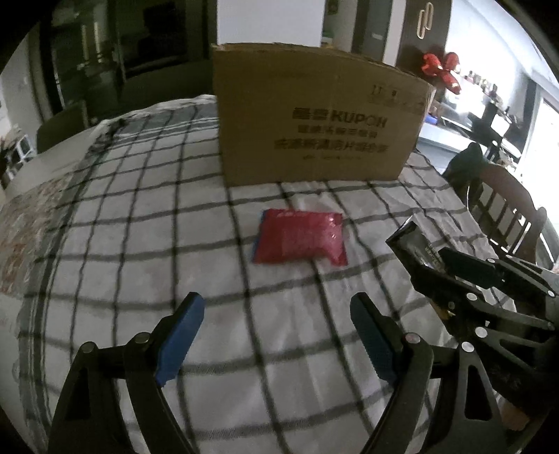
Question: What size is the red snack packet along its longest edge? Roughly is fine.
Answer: 3 in

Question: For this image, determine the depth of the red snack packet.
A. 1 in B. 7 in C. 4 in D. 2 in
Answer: B

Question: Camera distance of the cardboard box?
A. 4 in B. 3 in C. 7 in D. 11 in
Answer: C

